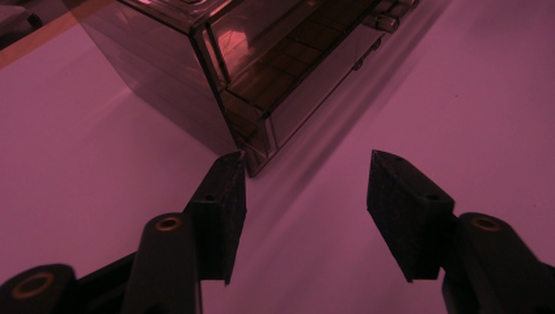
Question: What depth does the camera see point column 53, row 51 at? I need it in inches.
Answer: 10.6 inches

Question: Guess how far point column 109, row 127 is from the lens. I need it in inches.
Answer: 8.3 inches

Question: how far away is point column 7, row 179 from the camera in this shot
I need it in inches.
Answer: 7.7 inches

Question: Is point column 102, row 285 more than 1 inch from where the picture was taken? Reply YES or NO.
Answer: YES

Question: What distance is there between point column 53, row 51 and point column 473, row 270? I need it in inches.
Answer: 13.9 inches

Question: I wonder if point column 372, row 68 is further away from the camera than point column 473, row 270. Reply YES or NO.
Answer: YES

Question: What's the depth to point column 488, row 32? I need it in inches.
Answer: 8.8 inches

